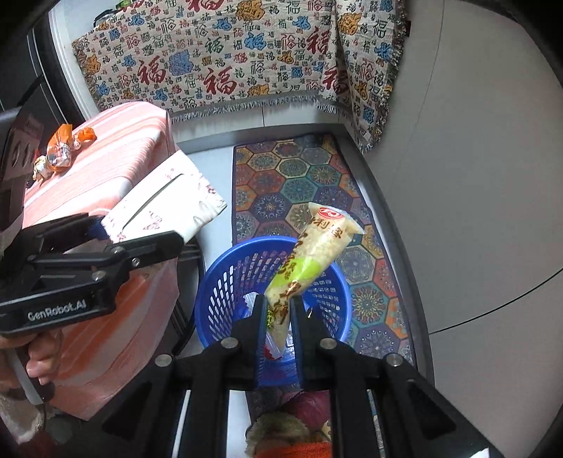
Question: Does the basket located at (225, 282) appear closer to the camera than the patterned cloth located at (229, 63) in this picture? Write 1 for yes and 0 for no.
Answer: 1

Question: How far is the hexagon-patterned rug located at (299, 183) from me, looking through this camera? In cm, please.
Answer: Somewhere near 79.6 centimetres.

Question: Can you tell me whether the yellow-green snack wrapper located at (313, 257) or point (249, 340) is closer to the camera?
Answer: Pretty sure it's point (249, 340).

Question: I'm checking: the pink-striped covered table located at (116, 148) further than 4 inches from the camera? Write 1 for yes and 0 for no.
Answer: 1

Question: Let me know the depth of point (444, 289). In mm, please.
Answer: It's about 362 millimetres away.

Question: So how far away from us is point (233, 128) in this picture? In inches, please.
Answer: Roughly 33.0 inches.

